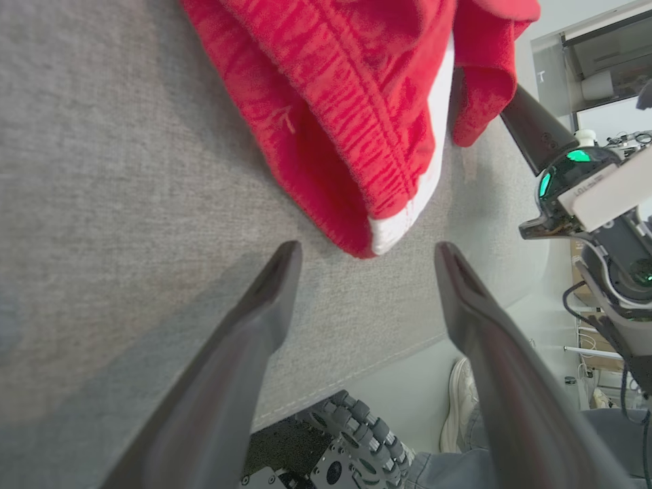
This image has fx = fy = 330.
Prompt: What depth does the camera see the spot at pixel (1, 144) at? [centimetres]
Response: Approximately 7.3 centimetres.

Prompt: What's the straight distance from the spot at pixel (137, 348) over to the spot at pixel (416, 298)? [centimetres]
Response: Straight line: 14.8 centimetres.

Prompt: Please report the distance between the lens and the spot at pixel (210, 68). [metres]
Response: Looks like 0.102 metres.

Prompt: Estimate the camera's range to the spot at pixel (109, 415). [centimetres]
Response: The spot at pixel (109, 415) sits about 9.4 centimetres away.

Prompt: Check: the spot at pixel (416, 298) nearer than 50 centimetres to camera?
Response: Yes

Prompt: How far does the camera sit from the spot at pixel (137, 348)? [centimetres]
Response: Around 9.7 centimetres.

